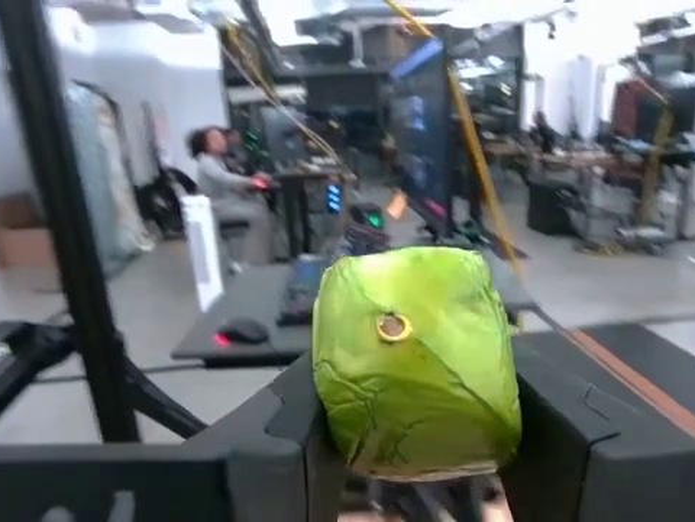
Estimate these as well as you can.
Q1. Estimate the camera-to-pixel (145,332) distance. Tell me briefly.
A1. Around 10.4 feet.

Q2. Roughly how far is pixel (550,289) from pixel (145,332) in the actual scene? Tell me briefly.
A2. 9.9 feet

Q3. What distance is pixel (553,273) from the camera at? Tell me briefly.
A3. 13.1 feet from the camera.

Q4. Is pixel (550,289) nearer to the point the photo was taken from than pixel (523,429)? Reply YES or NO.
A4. NO

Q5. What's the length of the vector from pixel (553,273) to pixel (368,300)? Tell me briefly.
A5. Around 14.1 feet, point to point.

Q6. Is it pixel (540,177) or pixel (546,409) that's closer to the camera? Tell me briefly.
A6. The nearer one is pixel (546,409).

